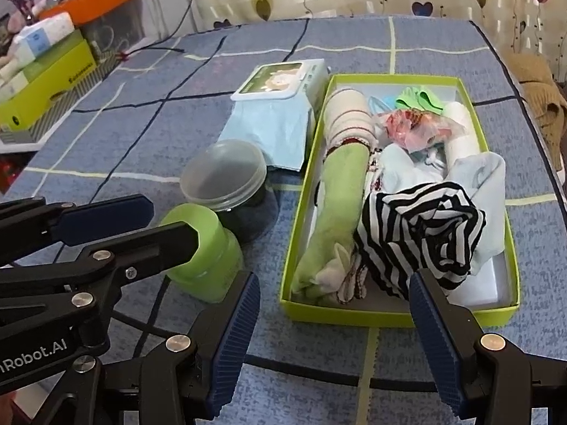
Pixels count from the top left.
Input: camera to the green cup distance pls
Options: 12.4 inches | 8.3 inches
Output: 8.3 inches
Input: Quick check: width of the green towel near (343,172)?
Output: 1.1 inches
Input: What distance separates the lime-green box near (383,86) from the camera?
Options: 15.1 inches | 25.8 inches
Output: 15.1 inches
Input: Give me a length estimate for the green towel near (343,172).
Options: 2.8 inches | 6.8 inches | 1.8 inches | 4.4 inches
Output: 4.4 inches
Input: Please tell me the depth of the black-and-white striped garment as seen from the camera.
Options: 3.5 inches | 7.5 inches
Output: 7.5 inches
